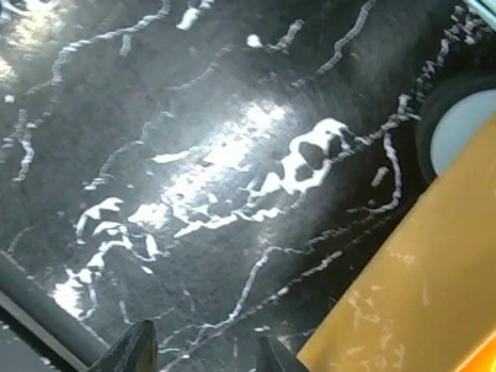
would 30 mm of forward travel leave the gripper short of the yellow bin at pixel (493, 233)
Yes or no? No
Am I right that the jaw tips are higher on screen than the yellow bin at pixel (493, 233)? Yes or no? No
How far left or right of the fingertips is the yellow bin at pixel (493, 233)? Right by 73 mm
